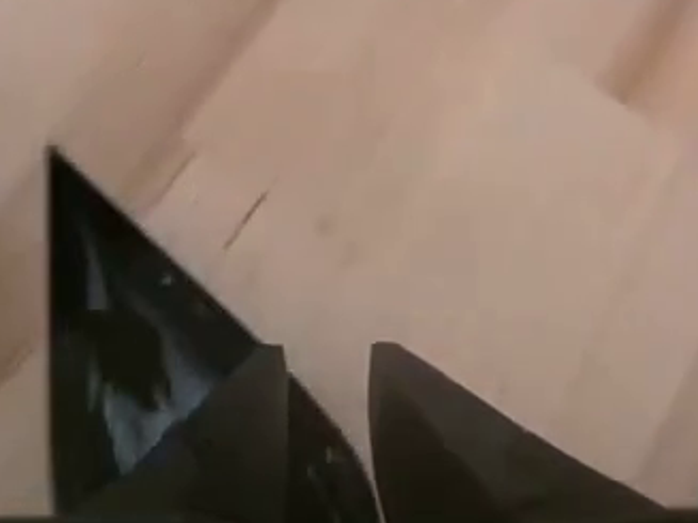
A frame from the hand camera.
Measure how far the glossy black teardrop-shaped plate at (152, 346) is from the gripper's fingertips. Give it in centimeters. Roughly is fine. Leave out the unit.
3
